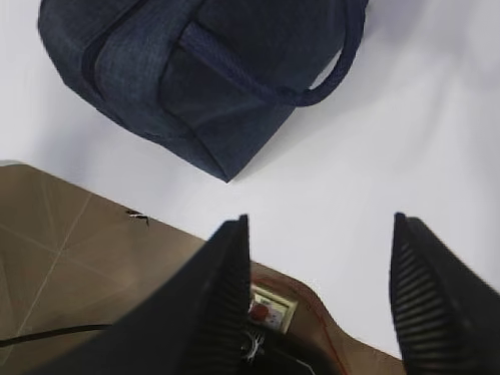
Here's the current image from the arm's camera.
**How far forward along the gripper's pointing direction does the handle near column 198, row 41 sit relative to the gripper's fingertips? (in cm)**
21.3 cm

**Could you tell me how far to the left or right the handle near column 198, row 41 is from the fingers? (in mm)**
71 mm to the left

